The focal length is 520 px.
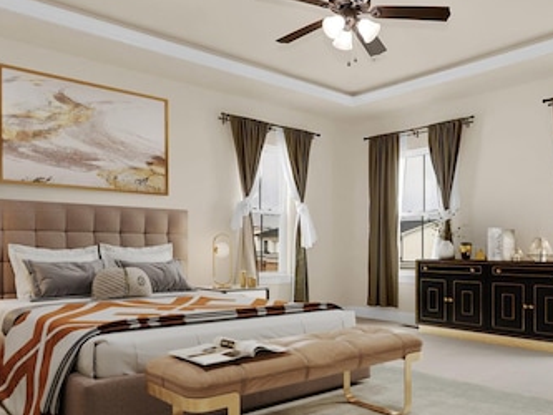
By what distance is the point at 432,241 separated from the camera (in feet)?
22.6

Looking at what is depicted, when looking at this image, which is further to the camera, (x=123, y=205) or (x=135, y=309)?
(x=123, y=205)

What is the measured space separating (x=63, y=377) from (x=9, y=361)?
949 millimetres

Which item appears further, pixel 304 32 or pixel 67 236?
pixel 67 236

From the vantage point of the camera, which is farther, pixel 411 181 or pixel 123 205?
pixel 411 181

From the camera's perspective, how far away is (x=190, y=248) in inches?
243

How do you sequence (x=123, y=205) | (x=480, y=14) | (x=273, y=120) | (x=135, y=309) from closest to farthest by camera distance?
(x=135, y=309)
(x=480, y=14)
(x=123, y=205)
(x=273, y=120)

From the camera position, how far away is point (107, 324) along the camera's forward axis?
2968mm

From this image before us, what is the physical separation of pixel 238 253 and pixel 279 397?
3.14m

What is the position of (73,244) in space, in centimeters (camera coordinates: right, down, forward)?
(-192, 38, 527)

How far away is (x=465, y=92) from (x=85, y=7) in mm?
4166

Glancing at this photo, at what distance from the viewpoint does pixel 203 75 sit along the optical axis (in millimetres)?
5978

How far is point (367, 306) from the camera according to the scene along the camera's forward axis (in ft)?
24.2

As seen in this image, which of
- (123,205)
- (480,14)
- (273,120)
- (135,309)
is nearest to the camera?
(135,309)

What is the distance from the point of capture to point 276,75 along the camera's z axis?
20.5 feet

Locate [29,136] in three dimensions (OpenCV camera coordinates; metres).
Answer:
(-2.28, -0.64, 5.25)

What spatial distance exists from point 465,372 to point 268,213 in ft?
11.7

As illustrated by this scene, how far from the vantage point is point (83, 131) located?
218 inches

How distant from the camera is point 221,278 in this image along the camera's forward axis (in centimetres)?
630

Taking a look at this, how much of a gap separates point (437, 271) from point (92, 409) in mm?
4462

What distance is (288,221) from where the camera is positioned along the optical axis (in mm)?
7155

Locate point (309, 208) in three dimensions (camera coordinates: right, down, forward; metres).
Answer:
(0.49, 0.02, 7.39)

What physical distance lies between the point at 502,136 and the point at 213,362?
4910 millimetres
